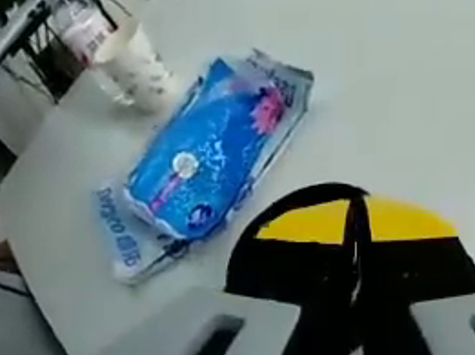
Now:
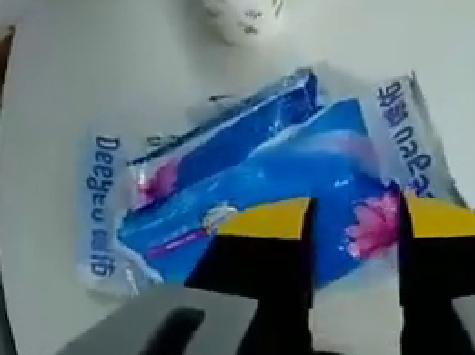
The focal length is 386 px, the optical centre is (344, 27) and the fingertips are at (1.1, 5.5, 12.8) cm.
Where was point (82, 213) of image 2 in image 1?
[103, 232]
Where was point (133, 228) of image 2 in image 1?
[134, 188]
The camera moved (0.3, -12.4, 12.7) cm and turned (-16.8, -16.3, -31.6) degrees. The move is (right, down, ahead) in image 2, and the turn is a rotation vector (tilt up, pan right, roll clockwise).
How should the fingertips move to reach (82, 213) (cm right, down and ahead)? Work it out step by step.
Same point in image 1: (103, 232)
Lens distortion: too large to triangulate
Depth by eye: about 16.3 cm
Right of the camera: about -14.9 cm
Down from the camera: about 10.7 cm
Offset = (right, down, depth) - fingertips = (-14.9, 10.7, 16.3) - (1.1, 5.5, 12.8) = (-16.0, 5.2, 3.5) cm
Is that point where the fingertips would close? no
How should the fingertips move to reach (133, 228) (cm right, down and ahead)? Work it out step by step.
Same point in image 1: (134, 188)
Lens distortion: too large to triangulate
Depth by eye: about 14.0 cm
Right of the camera: about -9.7 cm
Down from the camera: about 9.3 cm
Offset = (right, down, depth) - fingertips = (-9.7, 9.3, 14.0) - (1.1, 5.5, 12.8) = (-10.8, 3.8, 1.2) cm
Is that point where the fingertips would close? no
